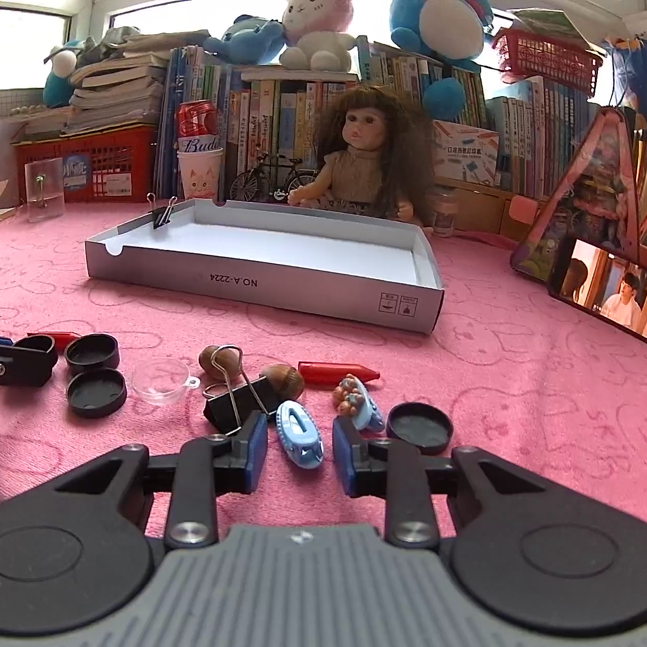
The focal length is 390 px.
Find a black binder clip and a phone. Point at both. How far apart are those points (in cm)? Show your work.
Black binder clip: pixel (226, 411), depth ≈ 17.2 cm
Phone: pixel (590, 278), depth ≈ 35.2 cm
Gap in the image plane ≈ 37.9 cm
Depth gap = 35.2 − 17.2 = 18.0 cm
Straight-line distance = √(gap in the image plane² + depth gap²) = √(37.9² + 18.0²) = 42.0 cm
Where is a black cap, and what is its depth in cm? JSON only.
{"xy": [96, 393], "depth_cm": 18.1}
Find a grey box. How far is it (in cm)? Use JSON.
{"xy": [360, 278], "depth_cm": 26.2}
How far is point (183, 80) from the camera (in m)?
0.557
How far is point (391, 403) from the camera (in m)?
0.203
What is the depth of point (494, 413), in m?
0.198
